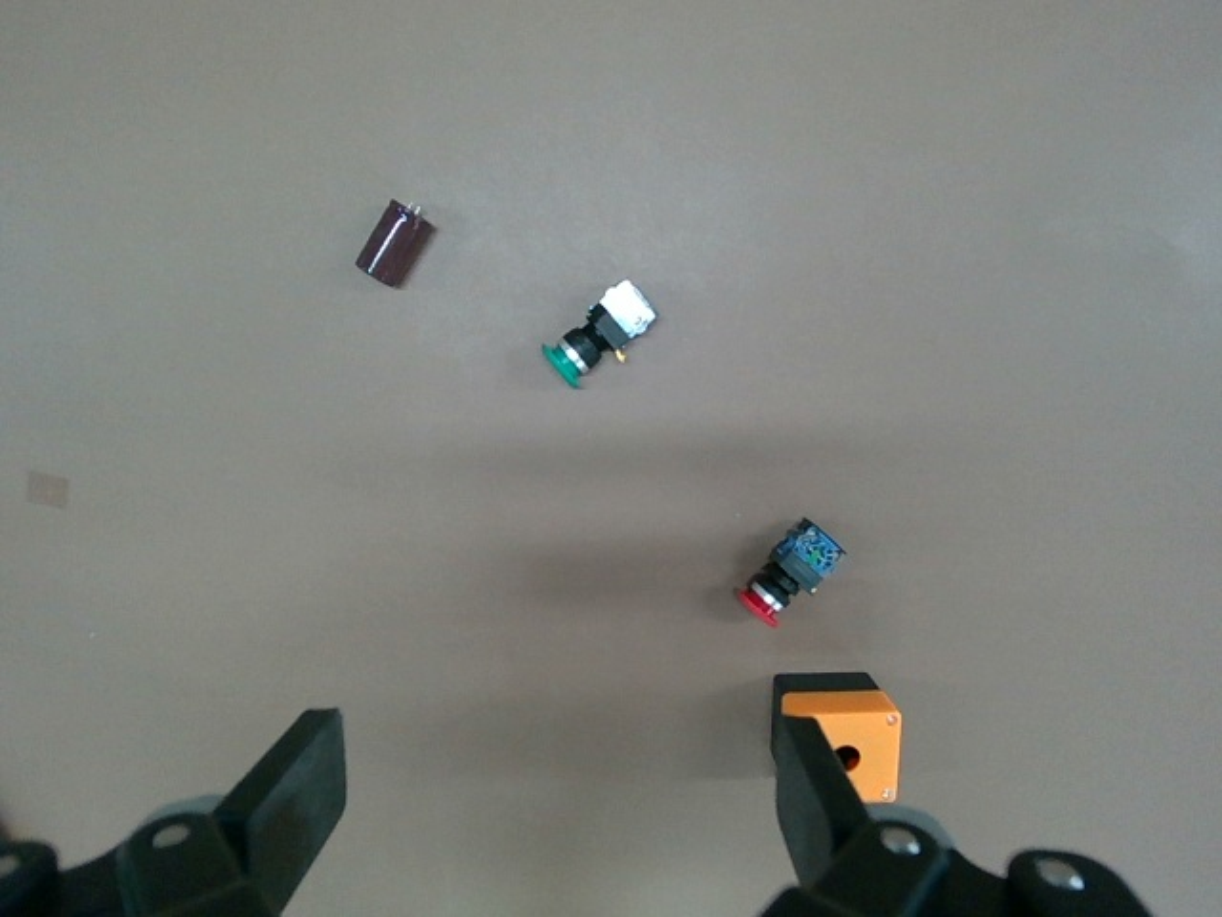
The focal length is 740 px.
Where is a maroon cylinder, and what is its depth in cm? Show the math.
Position in the image: (401, 234)
Edges: (374, 278), (417, 208)
Apparent size = sqrt((417 - 374)^2 + (278 - 208)^2) = 82 px
Actual size ≈ 5.5 cm
Depth = focal length * actual size / apparent size = 740 * 5.5 / 82 = 49.6 cm
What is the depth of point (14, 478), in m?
0.541
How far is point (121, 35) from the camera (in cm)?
48.8
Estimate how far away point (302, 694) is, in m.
0.576
